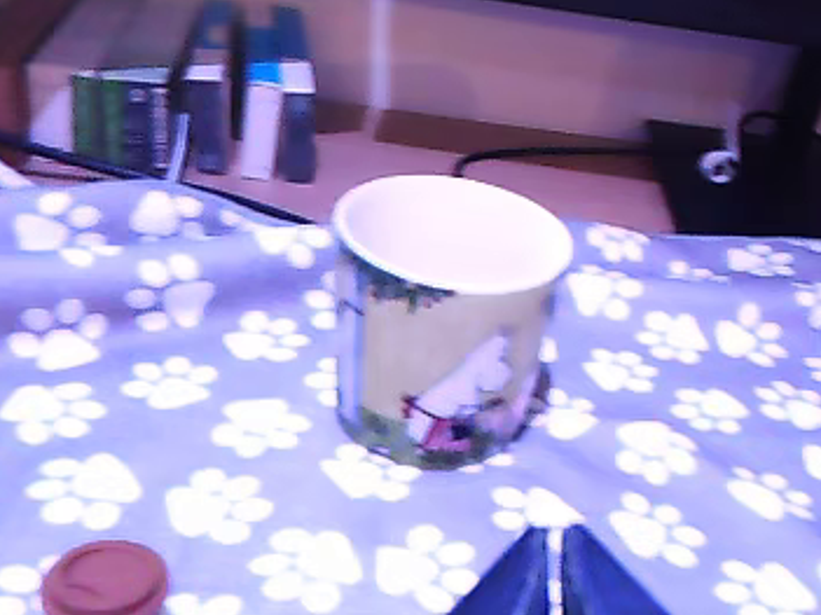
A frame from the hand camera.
the printed ceramic coffee cup located at (405, 305) real width (cm): 7.0
real length of the printed ceramic coffee cup located at (405, 305) (cm): 10.9
the printed ceramic coffee cup located at (405, 305) depth from viewpoint (cm): 33.8
viewer distance to the reddish-brown round coffee capsule located at (106, 590) (cm): 26.8
